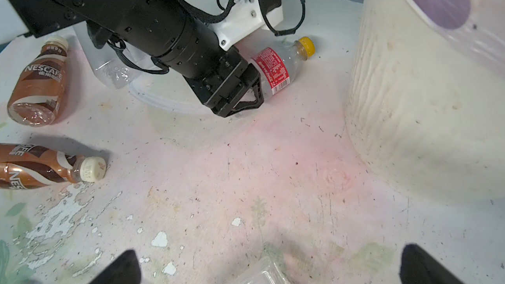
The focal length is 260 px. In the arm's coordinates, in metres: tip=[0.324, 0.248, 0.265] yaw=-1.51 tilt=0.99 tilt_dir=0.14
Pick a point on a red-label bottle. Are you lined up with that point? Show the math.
Red-label bottle: at (275, 69)
Where the gripper would land if it went straight down: (290, 265)
Offset right in the picture ≈ -0.011 m
Offset up in the picture ≈ 0.235 m
Picture right, in the arm's axes = (cos(yaw), sin(yaw)) = (cos(-1.51), sin(-1.51)) = (0.061, -0.998)
Picture up, in the arm's axes = (-sin(yaw), cos(yaw)) = (0.998, 0.061)
Move = offset right × picture right + offset up × picture up = -0.011 × (0.061, -0.998) + 0.235 × (0.998, 0.061) = (0.234, 0.025) m
New position = tip + move = (0.324, 0.248) + (0.234, 0.025) = (0.558, 0.273) m
Distance to move = √(0.234² + 0.025²) = 0.235 m
Lined up (within 0.02 m)? 0.235 ≥ 0.02, so no
